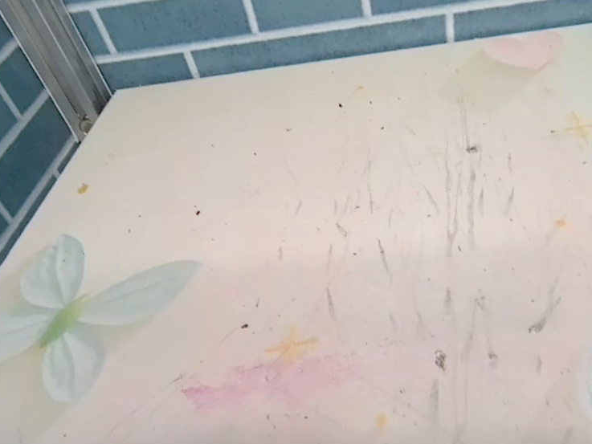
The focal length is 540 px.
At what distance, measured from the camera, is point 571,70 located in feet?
1.095

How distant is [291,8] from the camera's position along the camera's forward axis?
1.451 feet

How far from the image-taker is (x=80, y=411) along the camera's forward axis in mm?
250

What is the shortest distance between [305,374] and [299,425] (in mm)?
22

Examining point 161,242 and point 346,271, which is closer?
point 346,271

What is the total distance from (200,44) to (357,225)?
261mm

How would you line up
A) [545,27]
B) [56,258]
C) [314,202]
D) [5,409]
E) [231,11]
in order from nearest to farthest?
[5,409]
[314,202]
[56,258]
[545,27]
[231,11]

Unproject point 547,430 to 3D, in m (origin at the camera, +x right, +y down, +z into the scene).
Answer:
(0.092, 0.071, 0.181)

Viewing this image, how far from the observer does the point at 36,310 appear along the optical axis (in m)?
0.307

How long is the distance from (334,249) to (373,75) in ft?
0.530

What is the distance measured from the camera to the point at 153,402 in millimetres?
241

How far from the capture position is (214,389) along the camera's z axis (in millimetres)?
237

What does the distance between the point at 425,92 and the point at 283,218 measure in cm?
13.2

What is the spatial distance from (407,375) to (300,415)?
0.046 metres

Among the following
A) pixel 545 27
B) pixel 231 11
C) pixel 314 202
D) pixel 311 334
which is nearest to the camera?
pixel 311 334

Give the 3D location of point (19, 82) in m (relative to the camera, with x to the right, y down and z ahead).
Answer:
(-0.211, -0.100, 0.470)

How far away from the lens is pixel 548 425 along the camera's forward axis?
0.598 ft

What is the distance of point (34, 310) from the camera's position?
1.008ft

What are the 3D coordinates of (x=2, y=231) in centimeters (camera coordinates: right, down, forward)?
(-21.3, 0.9, 43.8)

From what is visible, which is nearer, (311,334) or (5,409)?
(311,334)

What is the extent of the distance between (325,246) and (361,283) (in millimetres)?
33

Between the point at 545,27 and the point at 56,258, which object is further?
the point at 545,27

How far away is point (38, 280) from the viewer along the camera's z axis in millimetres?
324
